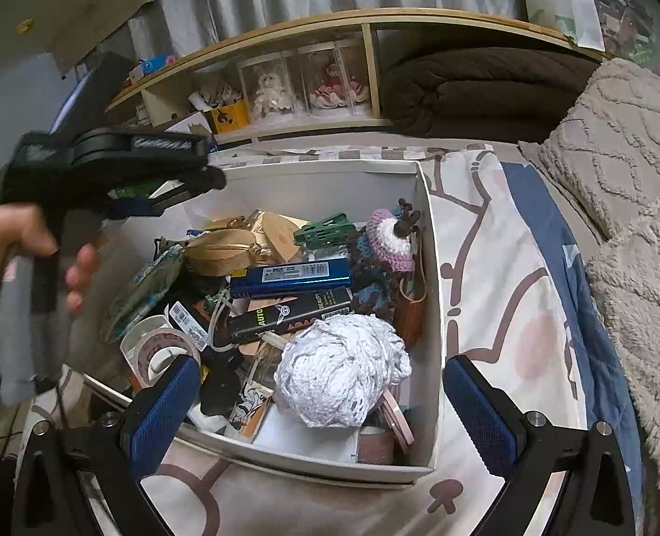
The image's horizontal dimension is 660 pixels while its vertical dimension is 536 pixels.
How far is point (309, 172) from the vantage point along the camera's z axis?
11.47 inches

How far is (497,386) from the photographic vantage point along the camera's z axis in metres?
0.19

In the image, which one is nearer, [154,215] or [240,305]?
[240,305]

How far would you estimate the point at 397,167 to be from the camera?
267mm

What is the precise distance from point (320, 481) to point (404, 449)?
0.184 feet

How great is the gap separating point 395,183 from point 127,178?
9.35 inches

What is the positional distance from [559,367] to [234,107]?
3.036 feet

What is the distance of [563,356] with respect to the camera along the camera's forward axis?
0.17 metres

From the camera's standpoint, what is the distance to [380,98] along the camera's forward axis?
582 mm

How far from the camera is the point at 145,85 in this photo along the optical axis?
2.027 ft

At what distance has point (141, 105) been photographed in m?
0.71

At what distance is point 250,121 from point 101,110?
0.76 m

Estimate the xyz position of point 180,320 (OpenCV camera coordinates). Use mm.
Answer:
(-113, 39, 194)

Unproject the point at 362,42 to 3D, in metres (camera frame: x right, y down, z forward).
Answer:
(0.083, -0.550, 0.541)

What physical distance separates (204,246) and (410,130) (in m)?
0.52

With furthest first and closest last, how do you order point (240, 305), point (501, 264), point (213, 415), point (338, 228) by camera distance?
point (501, 264), point (338, 228), point (240, 305), point (213, 415)

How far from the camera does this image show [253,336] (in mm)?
163

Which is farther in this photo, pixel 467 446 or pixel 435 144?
pixel 435 144

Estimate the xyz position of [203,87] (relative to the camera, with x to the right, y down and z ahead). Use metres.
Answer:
(-0.410, -0.596, 0.742)

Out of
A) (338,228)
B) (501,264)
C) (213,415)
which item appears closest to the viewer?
(213,415)

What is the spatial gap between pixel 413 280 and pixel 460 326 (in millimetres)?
97

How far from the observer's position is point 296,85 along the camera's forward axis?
2.251 feet

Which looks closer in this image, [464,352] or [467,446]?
[467,446]
